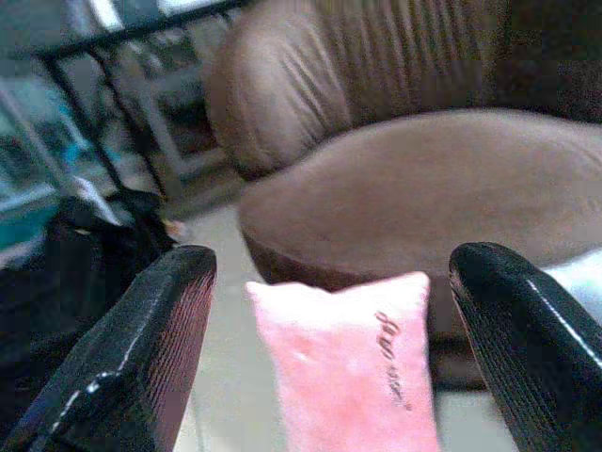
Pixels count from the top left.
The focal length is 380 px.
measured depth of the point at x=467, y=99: 0.869m
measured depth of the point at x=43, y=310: 0.867m
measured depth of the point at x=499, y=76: 0.823m
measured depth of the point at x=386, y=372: 0.515m
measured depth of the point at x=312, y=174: 0.755m
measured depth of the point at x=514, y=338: 0.073m
